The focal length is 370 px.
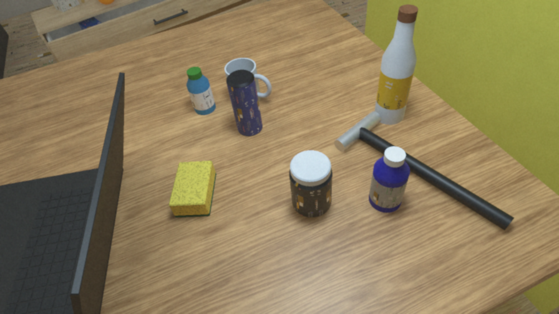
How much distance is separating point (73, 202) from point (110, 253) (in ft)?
0.449

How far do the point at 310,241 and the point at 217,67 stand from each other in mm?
541

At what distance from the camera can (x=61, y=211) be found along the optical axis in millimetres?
657

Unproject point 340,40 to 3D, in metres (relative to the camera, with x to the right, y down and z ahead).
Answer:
(0.162, -0.308, 0.965)

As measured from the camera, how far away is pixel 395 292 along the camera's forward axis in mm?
525

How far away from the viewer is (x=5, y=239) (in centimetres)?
62.9

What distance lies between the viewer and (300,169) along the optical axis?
21.93 inches

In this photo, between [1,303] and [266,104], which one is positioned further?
[266,104]

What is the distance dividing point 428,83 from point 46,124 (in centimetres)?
107.7

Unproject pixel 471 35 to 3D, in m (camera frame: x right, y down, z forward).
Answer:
(0.497, -0.314, 0.948)

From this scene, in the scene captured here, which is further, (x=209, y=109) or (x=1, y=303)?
(x=209, y=109)

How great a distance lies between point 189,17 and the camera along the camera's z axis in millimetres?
1481

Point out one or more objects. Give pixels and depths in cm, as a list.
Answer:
- hammer [423, 171]: 63.3 cm
- can [244, 102]: 68.6 cm
- bottle [397, 68]: 64.5 cm
- sponge [193, 189]: 62.9 cm

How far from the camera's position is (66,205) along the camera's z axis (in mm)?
666

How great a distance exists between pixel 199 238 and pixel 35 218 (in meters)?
0.305

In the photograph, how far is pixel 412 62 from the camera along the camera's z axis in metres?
0.643

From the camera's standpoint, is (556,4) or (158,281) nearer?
(158,281)

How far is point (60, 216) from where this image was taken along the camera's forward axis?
650 mm
